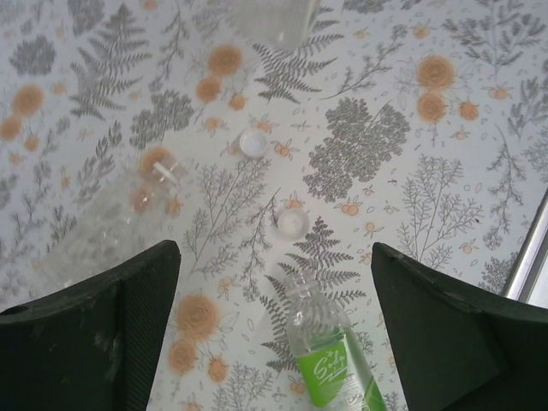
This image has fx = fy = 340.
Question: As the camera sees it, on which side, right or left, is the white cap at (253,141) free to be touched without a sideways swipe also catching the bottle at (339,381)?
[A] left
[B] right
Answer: A

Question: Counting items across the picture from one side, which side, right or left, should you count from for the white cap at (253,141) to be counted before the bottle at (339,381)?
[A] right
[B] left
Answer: B

